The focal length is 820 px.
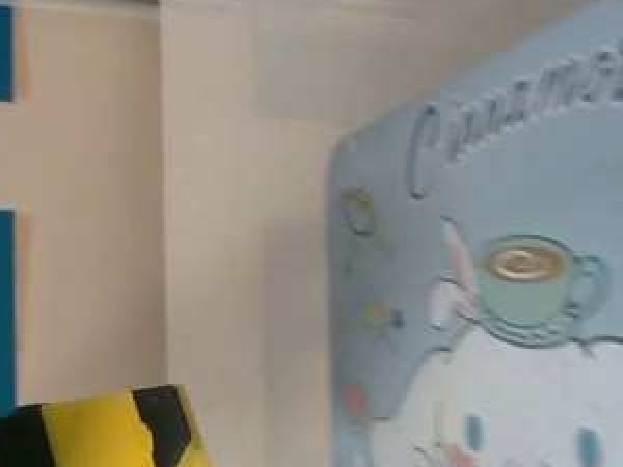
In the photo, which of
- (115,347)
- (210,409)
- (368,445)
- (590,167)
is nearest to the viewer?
(590,167)

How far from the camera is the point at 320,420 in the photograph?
431mm

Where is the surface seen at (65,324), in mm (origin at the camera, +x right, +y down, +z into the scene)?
(-237, 87, 759)

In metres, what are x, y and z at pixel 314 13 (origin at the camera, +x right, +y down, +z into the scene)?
(0.000, -0.118, 0.460)

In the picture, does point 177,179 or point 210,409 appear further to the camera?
point 177,179

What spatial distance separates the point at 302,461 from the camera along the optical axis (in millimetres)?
450

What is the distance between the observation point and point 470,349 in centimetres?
19.1

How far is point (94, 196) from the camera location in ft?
2.601

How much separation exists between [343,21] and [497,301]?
274mm

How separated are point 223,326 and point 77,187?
0.287m

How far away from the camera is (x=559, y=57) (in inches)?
6.72

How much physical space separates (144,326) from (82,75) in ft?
0.854

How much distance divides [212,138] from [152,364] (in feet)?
0.897

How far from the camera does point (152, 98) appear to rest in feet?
2.737

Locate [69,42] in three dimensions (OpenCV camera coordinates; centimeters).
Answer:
(-24.3, -19.3, 81.1)

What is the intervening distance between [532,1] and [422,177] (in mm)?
118

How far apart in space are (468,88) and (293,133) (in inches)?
11.21

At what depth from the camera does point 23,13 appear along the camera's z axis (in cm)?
79.7

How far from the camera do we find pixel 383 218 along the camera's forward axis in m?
0.228

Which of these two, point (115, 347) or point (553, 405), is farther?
point (115, 347)

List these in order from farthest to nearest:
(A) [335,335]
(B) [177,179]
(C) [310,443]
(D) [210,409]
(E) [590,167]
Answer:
(B) [177,179]
(D) [210,409]
(C) [310,443]
(A) [335,335]
(E) [590,167]

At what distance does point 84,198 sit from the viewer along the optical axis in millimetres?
788

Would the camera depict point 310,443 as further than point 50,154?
No
